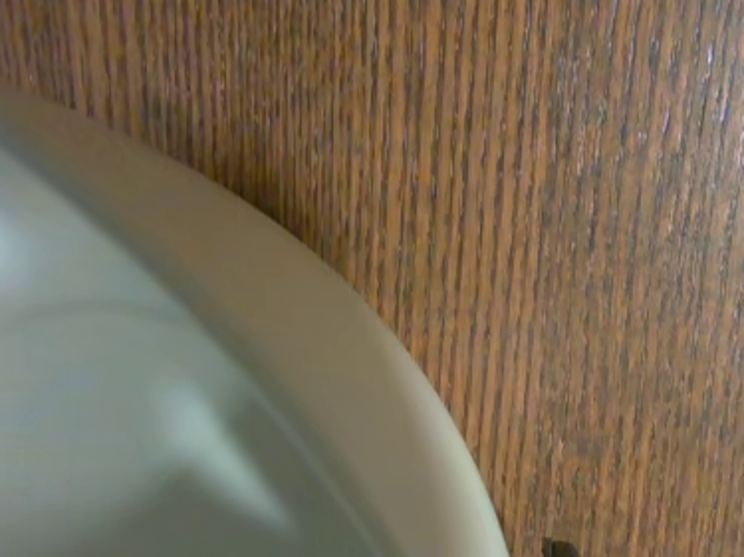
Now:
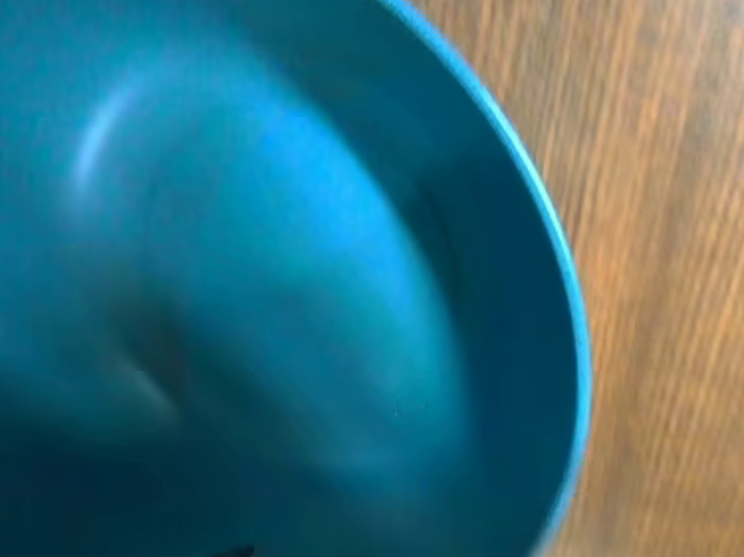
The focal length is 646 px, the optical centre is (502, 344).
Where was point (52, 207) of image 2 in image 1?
out of view
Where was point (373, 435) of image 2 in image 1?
out of view
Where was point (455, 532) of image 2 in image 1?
out of view
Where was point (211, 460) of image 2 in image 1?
out of view
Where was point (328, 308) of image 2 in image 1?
out of view
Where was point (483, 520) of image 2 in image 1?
out of view
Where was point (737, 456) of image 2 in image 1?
out of view
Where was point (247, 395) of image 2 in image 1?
out of view
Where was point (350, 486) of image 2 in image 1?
out of view
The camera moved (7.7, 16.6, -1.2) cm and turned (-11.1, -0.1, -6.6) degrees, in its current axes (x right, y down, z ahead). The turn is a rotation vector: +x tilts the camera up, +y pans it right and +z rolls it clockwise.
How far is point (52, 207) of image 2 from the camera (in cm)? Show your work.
Same point in image 1: out of view, so can't triangulate
Estimated depth ~ 17.5 cm
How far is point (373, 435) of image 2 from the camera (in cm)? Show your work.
Same point in image 1: out of view, so can't triangulate
Estimated depth ~ 20.1 cm
